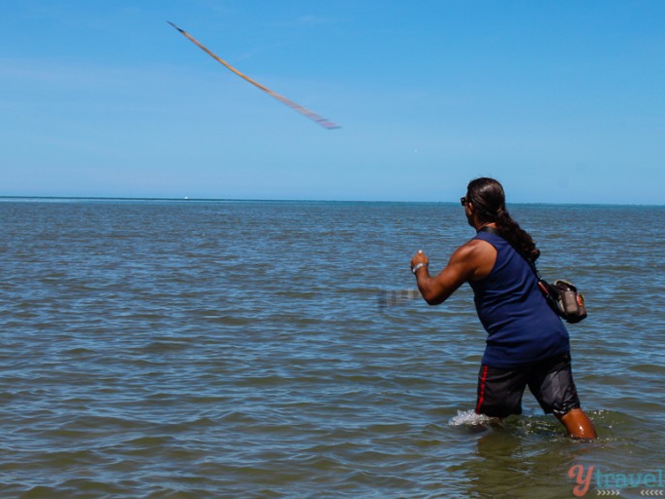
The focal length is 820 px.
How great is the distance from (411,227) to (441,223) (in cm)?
1169

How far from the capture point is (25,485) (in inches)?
200

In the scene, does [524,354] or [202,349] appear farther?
[202,349]

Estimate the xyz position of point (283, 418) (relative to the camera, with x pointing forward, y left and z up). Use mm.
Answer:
(6650, 396, -1374)

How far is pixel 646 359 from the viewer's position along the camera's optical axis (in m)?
8.90

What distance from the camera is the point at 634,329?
1079 cm

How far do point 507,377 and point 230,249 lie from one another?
21.6 m

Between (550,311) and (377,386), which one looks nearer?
(550,311)

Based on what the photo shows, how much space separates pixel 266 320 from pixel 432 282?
6.46m

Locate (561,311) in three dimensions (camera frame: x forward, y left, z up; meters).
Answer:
(5.50, -1.54, -0.42)

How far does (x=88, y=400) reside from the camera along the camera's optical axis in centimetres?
708

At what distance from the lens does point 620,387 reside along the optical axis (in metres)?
7.73

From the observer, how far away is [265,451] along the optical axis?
582 cm

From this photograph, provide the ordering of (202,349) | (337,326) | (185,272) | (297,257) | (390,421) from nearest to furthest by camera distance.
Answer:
1. (390,421)
2. (202,349)
3. (337,326)
4. (185,272)
5. (297,257)

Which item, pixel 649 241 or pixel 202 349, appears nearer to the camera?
pixel 202 349

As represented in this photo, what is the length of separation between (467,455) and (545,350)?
100 cm

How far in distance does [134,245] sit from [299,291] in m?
14.8

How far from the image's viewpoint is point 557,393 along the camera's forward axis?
5502 millimetres

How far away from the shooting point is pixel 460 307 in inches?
516

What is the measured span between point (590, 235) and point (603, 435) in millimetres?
37516

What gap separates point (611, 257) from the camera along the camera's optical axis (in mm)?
23909

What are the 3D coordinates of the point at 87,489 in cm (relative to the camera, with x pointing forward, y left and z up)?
(504, 151, -148)

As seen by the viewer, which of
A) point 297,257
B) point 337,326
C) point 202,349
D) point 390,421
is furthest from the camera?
point 297,257
